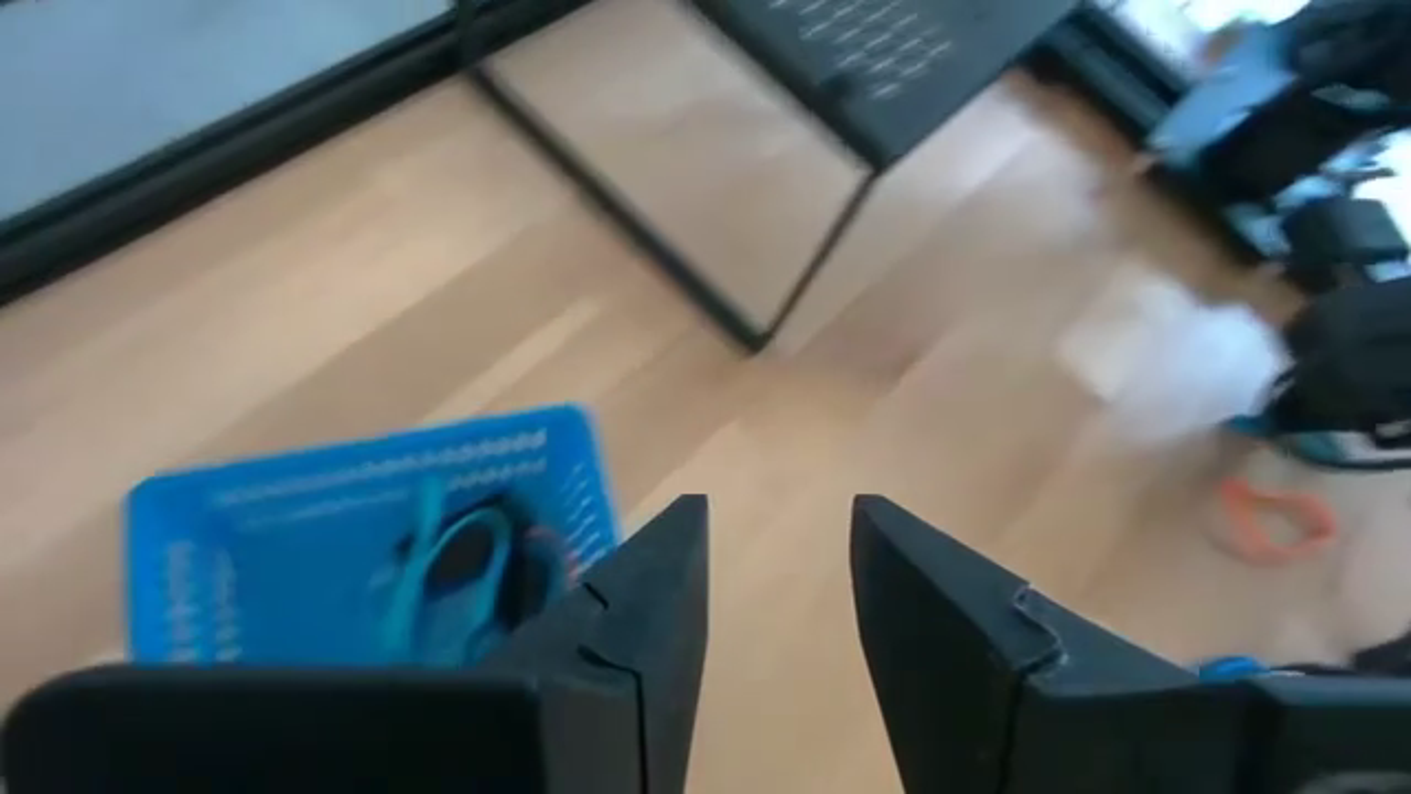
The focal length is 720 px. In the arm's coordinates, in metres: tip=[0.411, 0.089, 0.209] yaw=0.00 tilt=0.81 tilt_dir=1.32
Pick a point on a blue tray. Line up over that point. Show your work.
Blue tray: at (364, 554)
Where the gripper would land: (612, 655)
Gap right in the image ≈ -0.103 m
Gap up in the image ≈ 0.037 m
Image right, in the arm's axes = (cos(yaw), sin(yaw)) = (cos(0.00), sin(0.00)) = (1.000, 0.000)
Image up, in the arm's axes = (-sin(yaw), cos(yaw)) = (0.000, 1.000)
Move = gap right · image right + gap up · image up = -0.103 · (1.000, 0.000) + 0.037 · (0.000, 1.000) = (-0.103, 0.037) m
New position = tip + move = (0.411, 0.089) + (-0.103, 0.037) = (0.308, 0.126) m
Distance to move = √((-0.103)² + 0.037²) = 0.109 m
Lined up before moving (within 0.02 m)? 0.109 ≥ 0.02, so no
